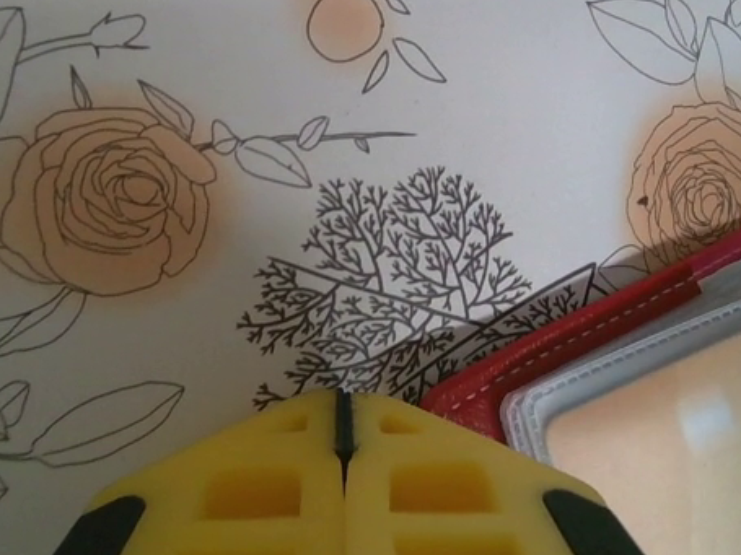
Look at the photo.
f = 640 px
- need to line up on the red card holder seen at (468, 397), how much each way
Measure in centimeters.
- 1.9 cm right / 0.1 cm up
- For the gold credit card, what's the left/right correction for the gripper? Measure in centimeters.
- 5.9 cm right
